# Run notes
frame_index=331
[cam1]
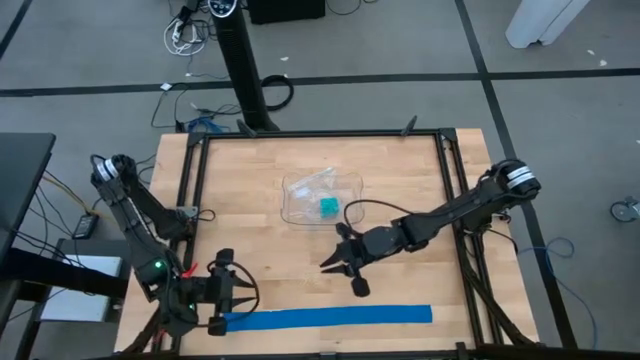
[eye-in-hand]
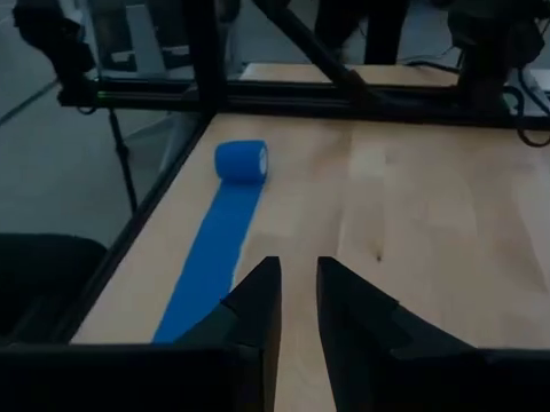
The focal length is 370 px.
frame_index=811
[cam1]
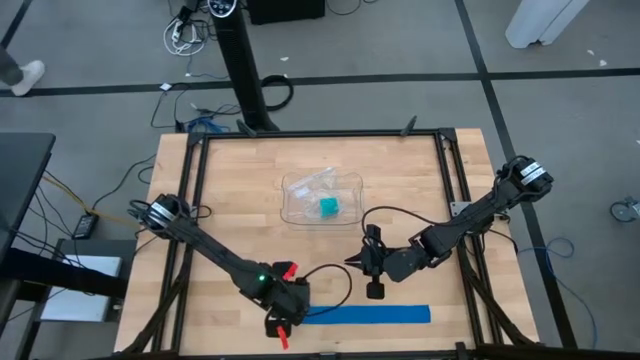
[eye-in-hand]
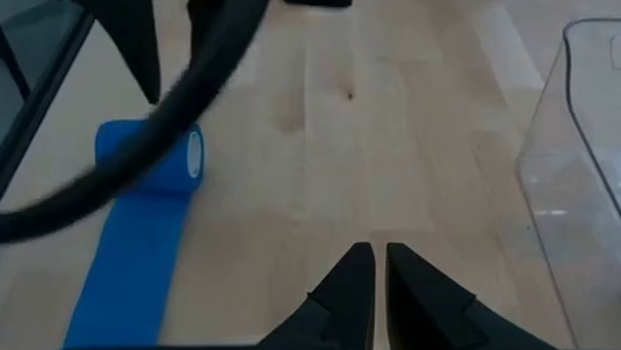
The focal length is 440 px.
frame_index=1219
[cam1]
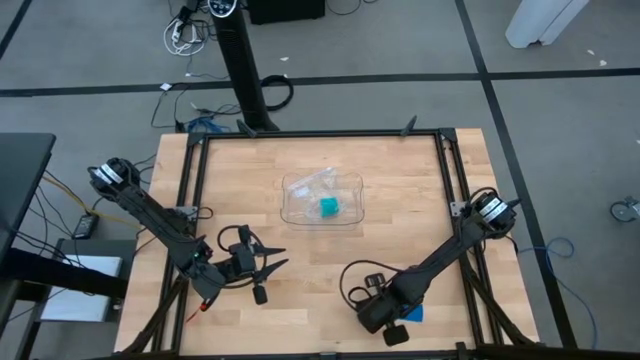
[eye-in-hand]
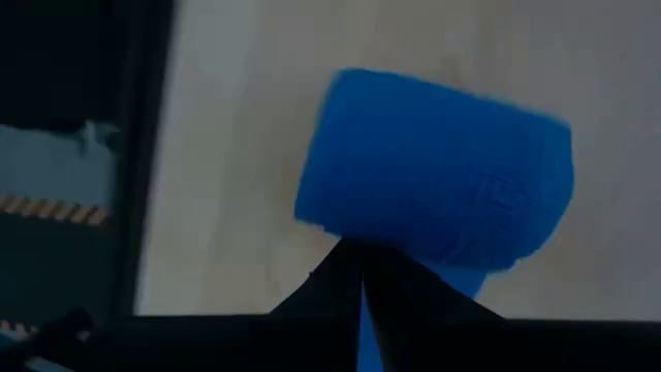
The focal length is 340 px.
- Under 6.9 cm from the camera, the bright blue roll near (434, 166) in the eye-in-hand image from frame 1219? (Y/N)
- N
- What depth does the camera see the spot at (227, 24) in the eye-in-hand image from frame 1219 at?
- around 12.5 cm
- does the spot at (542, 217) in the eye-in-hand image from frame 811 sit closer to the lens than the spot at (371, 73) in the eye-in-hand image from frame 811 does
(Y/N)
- Y
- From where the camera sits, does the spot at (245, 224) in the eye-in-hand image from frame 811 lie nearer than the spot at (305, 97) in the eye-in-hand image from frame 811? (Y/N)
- Y
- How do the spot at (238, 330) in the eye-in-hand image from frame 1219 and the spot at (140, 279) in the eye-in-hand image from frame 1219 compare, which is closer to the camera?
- the spot at (238, 330) in the eye-in-hand image from frame 1219
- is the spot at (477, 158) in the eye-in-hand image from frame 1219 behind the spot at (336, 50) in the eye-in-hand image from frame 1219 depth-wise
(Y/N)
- N
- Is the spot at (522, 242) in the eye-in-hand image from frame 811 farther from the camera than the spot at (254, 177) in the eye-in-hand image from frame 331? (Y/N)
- N
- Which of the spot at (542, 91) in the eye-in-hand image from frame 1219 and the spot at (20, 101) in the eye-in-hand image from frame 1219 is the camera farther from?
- the spot at (20, 101) in the eye-in-hand image from frame 1219
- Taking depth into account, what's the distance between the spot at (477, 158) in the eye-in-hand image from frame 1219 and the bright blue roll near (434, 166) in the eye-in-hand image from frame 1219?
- around 1.2 cm
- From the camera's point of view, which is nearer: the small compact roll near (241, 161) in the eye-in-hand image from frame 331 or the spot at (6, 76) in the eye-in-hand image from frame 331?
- the small compact roll near (241, 161) in the eye-in-hand image from frame 331
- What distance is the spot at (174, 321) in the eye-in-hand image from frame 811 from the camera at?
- around 24.6 cm
